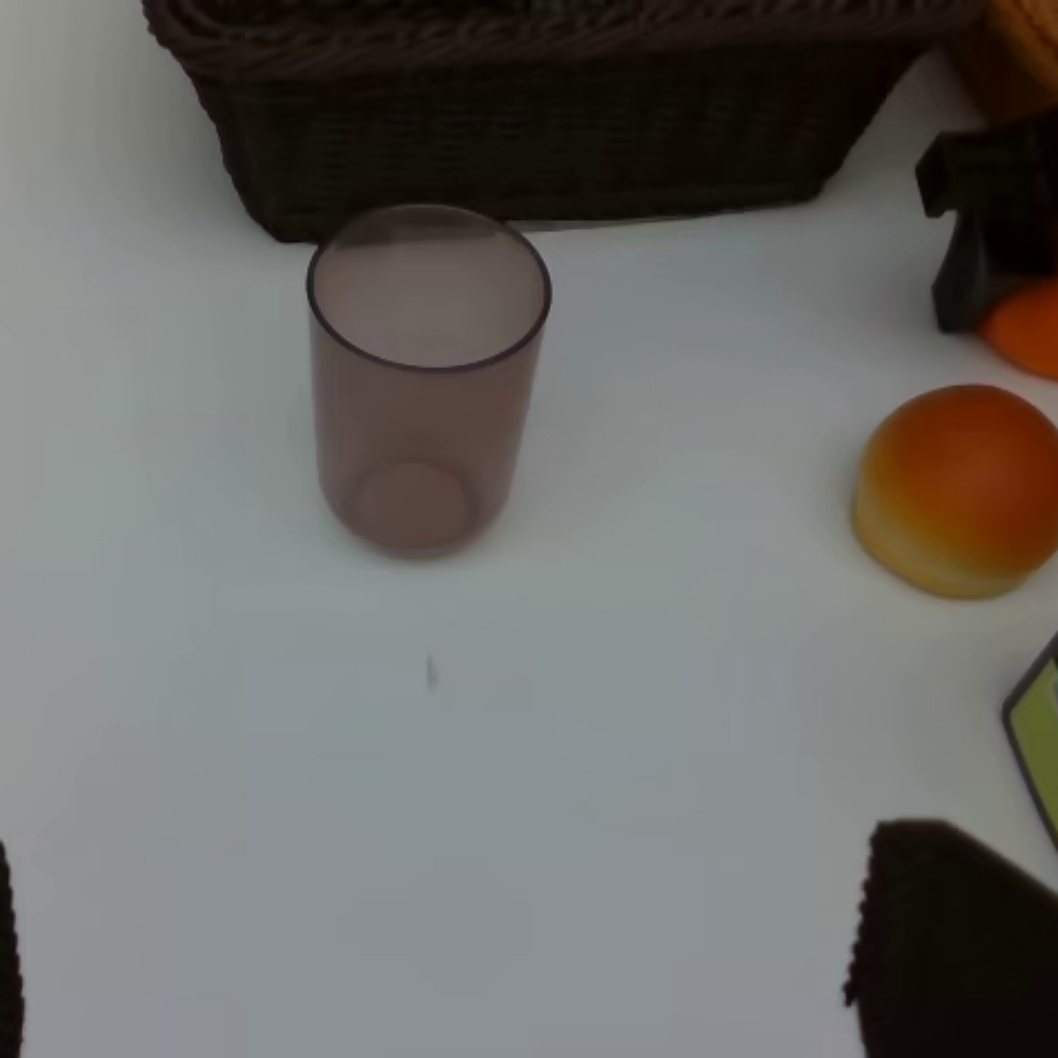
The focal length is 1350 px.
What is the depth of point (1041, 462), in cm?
40.2
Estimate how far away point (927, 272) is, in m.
0.53
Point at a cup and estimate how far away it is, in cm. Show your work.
Location: (428, 295)
Edges: (429, 206), (429, 553)
Span in the image = 553 - 206 = 347 px
True span ~ 10.6 cm
Distance from the camera = focal length * true span / span in the image = 1350 * 10.6 / 347 = 41.2 cm
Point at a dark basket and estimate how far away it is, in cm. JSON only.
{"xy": [508, 110], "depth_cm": 47.4}
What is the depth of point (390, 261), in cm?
39.0
